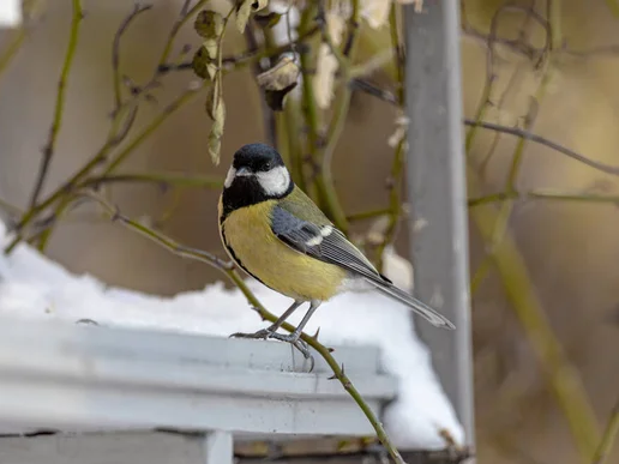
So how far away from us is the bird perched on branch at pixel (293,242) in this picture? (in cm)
Its depth is about 72.8 cm.
